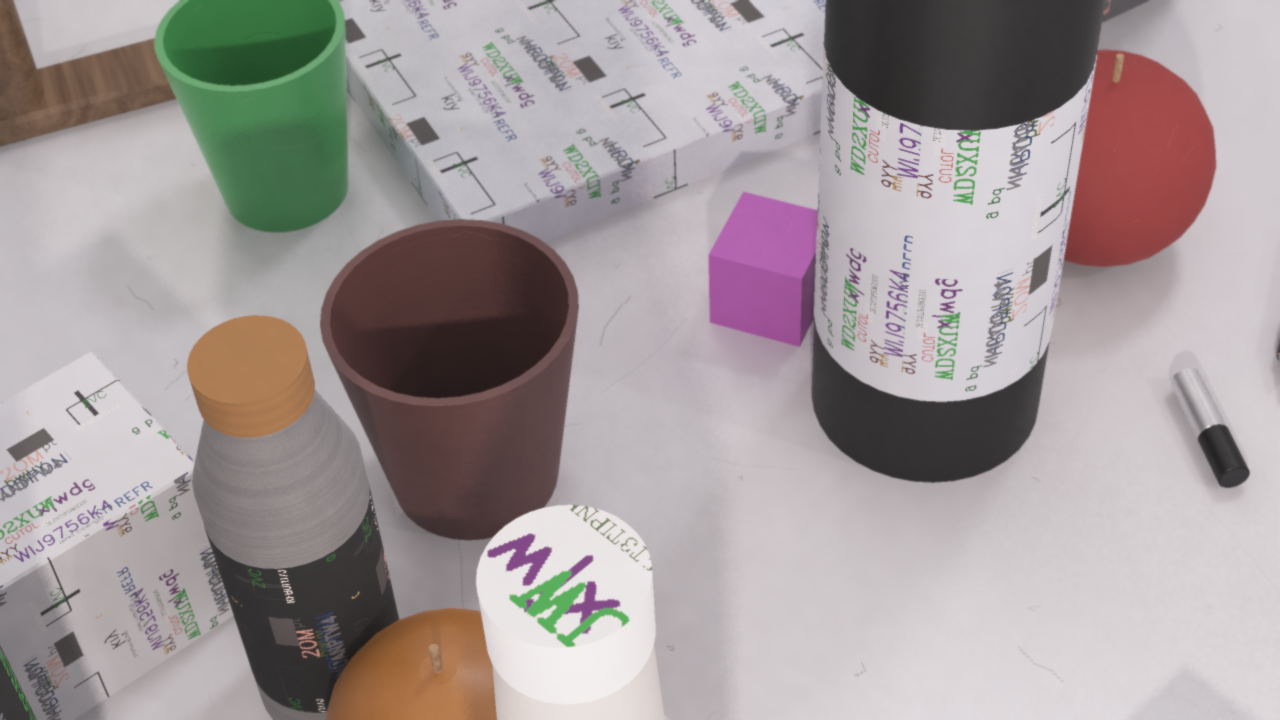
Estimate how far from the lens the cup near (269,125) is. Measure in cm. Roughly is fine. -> 69 cm
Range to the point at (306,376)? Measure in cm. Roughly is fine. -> 50 cm
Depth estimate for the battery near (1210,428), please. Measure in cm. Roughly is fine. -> 64 cm
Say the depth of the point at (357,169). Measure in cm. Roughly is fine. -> 76 cm
